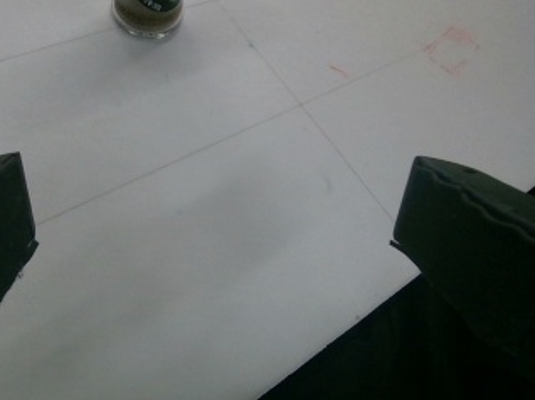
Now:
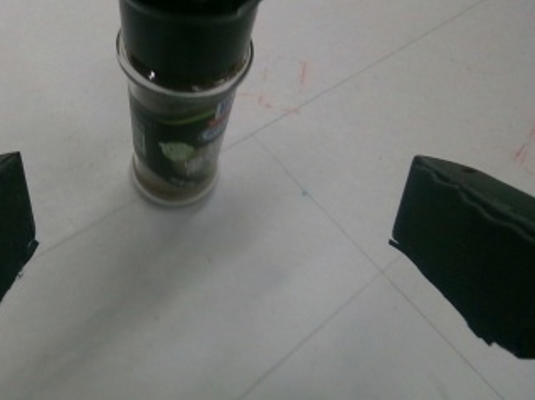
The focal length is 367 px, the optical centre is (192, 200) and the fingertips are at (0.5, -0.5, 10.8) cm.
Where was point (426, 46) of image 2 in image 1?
out of view
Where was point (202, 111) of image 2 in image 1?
out of view
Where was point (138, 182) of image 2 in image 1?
[116, 11]
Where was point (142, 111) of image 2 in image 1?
out of view
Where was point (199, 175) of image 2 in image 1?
out of view
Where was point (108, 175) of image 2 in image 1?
[92, 8]
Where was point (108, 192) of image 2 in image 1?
[91, 19]
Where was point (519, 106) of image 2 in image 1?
[439, 15]
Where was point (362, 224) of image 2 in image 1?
[293, 72]
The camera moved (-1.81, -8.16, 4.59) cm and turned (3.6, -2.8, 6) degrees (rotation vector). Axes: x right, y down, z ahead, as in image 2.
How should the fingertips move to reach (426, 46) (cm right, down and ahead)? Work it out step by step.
Match in image 1: out of view, so can't triangulate
Estimated depth: about 24.1 cm
Right of the camera: about 15.6 cm
Down from the camera: about -10.3 cm
Offset = (right, down, depth) - fingertips = (15.6, -10.3, 24.1) - (0.5, -0.5, 10.8) = (15.1, -9.8, 13.3) cm
Is that point where the fingertips would close? no
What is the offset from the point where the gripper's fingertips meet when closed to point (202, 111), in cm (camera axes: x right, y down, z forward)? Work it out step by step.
Match in image 1: out of view, so can't triangulate
Estimated depth: about 11.5 cm
Right of the camera = (x - centre x) * depth / focal length = (202 - 192) * 11.5 / 367 = 0.3 cm
Down from the camera = (y - centre y) * depth / focal length = (111 - 200) * 11.5 / 367 = -2.8 cm
Offset = (right, down, depth) - fingertips = (0.3, -2.8, 11.5) - (0.5, -0.5, 10.8) = (-0.2, -2.3, 0.7) cm
Is that point where the fingertips would close? no
